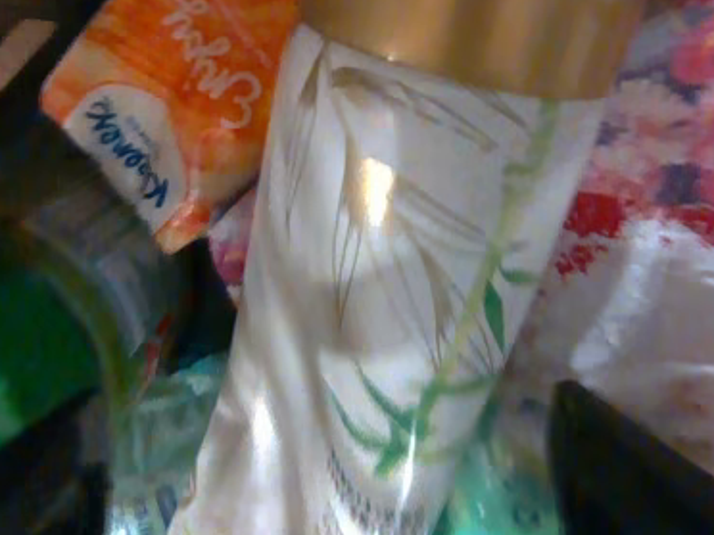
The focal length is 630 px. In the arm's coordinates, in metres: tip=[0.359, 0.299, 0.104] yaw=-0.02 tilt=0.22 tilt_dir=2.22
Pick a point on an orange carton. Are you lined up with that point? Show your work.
Orange carton: at (160, 85)
Going straight down, the gripper lands at: (328, 416)
Offset right in the image ≈ -0.046 m
Offset up in the image ≈ 0.044 m
Image right, in the arm's axes = (cos(yaw), sin(yaw)) = (cos(-0.02), sin(-0.02)) = (1.000, -0.020)
Image up, in the arm's axes = (-sin(yaw), cos(yaw)) = (0.020, 1.000)
Move = offset right × image right + offset up × image up = -0.046 × (1.000, -0.020) + 0.044 × (0.020, 1.000) = (-0.045, 0.045) m
Goal = tip + move = (0.359, 0.299) + (-0.045, 0.045) = (0.314, 0.344) m
Length of the move = √((-0.045)² + 0.045²) = 0.064 m
Lined up (within 0.02 m)? 0.064 ≥ 0.02, so no
